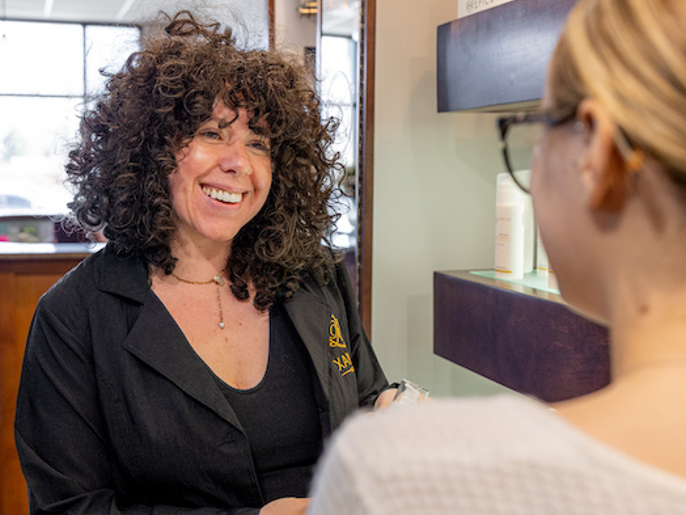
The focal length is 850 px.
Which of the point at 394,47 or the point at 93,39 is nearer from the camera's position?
the point at 93,39

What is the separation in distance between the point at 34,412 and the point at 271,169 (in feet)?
2.03

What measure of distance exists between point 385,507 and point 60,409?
3.27ft

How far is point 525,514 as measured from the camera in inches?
19.6

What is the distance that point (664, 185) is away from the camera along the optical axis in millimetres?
555

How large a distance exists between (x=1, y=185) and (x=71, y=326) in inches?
373

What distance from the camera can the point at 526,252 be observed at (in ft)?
6.91

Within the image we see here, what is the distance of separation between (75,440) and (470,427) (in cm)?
102

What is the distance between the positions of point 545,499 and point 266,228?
4.00 feet

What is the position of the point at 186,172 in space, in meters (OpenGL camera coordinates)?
(-0.28, 0.15, -1.54)

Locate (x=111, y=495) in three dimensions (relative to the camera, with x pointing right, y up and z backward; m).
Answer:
(-0.38, -0.39, -1.39)

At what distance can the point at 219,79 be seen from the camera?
1549 mm

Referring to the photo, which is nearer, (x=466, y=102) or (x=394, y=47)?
(x=466, y=102)

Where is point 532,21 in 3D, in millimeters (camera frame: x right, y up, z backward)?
(408, 509, -1835)

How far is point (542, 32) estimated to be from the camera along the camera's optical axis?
1788 millimetres

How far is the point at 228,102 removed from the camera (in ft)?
5.13

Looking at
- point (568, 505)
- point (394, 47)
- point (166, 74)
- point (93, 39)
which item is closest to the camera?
point (568, 505)

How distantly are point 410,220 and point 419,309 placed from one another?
0.29 m

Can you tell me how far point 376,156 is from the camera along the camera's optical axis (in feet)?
8.51

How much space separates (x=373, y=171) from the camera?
2591mm

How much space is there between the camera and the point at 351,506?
1.71 ft

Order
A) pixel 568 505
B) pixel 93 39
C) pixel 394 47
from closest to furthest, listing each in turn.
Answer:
pixel 568 505, pixel 93 39, pixel 394 47

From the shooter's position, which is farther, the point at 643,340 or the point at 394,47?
the point at 394,47
